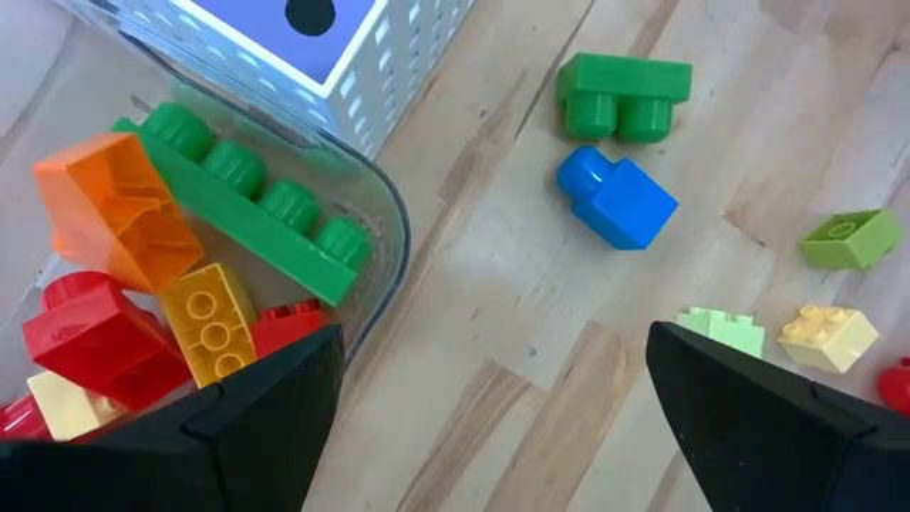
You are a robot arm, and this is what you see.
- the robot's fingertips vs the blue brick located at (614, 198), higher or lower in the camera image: Lower
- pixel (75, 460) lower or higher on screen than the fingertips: Lower
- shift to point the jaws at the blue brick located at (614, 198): Right 6.9 cm, up 0.5 cm
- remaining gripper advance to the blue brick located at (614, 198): 13.5 cm
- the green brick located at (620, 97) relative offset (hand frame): Right 7.4 cm, up 5.4 cm, forward 15.8 cm
